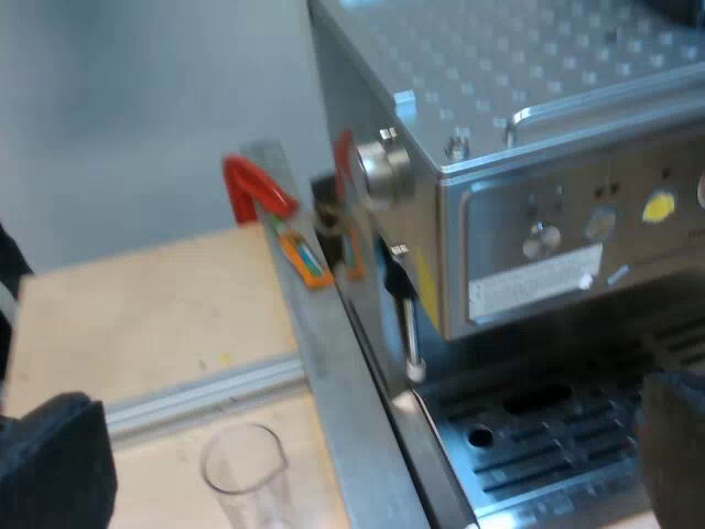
Input: Looking at this photo, what's the depth of the steam wand at pixel 410,331?
Output: ~476 mm
Input: The steam wand at pixel 410,331 and the pale wooden tabletop at pixel 144,308: distance?
Output: ~355 mm
Input: Pixel 323,76 farther than pixel 566,57 by?
Output: ~155 mm
